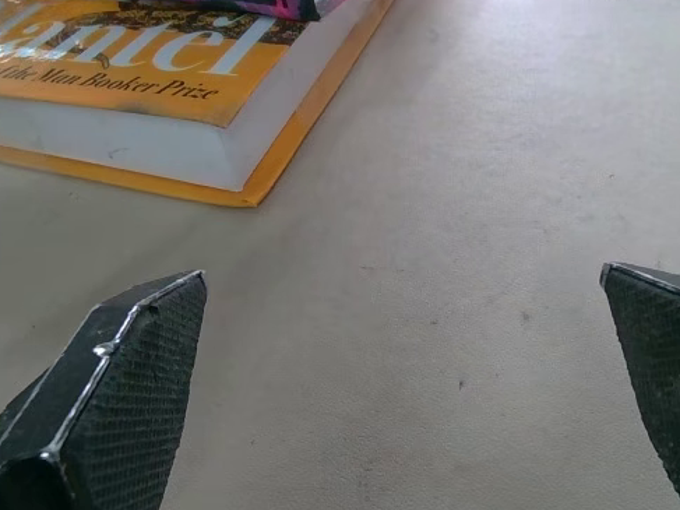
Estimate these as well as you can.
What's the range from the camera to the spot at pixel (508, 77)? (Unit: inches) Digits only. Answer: 6.6
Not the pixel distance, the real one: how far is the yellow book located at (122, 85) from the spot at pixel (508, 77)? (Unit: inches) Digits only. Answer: 4.4
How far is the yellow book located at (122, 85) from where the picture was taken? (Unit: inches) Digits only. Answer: 5.7
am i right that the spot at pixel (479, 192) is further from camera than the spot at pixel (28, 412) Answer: yes
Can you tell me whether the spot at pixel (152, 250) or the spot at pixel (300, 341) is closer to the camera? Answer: spot at pixel (300, 341)
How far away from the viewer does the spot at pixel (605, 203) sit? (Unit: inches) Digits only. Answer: 5.2
